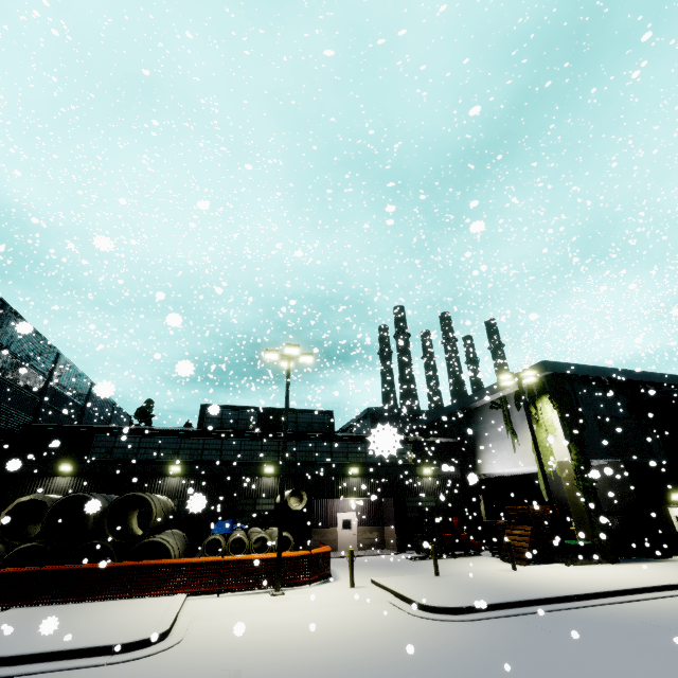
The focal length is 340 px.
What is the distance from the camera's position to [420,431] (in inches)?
1422

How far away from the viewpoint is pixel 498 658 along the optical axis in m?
7.47

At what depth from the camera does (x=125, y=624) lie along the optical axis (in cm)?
934

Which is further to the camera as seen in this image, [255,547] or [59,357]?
[59,357]

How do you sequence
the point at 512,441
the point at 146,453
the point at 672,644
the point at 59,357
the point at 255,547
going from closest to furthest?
1. the point at 672,644
2. the point at 255,547
3. the point at 146,453
4. the point at 512,441
5. the point at 59,357

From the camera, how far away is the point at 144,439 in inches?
875

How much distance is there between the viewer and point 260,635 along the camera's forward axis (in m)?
9.15

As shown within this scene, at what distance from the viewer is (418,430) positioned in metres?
36.2

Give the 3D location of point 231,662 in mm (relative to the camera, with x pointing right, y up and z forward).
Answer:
(-2391, -7197, 7539)

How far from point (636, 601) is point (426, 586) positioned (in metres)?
6.91

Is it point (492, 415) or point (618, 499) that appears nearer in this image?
point (618, 499)

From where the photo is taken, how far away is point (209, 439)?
23.3m

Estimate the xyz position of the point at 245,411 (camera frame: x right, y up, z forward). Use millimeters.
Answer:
(-7644, -5917, 27641)

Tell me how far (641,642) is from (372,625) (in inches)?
259

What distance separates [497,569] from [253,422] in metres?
18.8

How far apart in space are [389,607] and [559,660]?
18.1 feet

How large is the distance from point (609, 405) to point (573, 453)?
594 centimetres

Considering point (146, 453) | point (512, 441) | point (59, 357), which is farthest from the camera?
point (59, 357)

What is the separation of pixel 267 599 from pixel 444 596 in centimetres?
625

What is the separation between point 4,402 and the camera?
904 inches

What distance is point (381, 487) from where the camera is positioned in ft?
81.7

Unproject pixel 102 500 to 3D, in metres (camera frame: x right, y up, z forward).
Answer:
(-10.36, -7.07, 14.84)

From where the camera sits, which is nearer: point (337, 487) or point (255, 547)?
point (255, 547)
